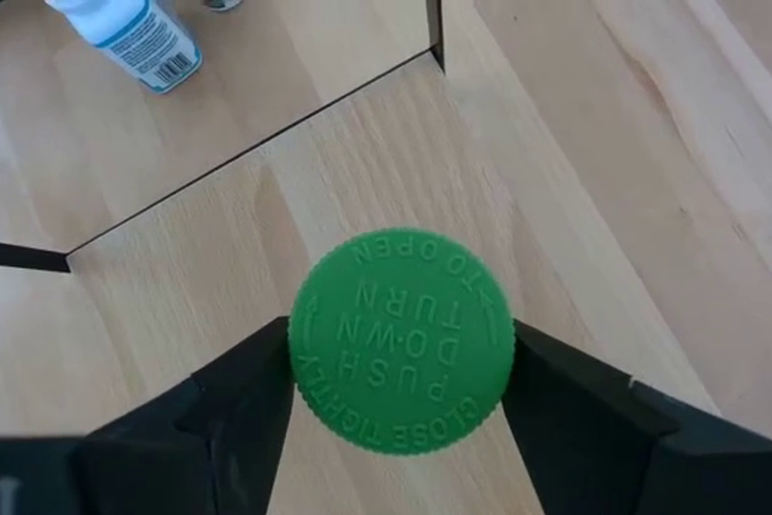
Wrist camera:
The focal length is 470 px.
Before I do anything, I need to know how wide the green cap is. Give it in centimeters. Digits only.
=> 4.2
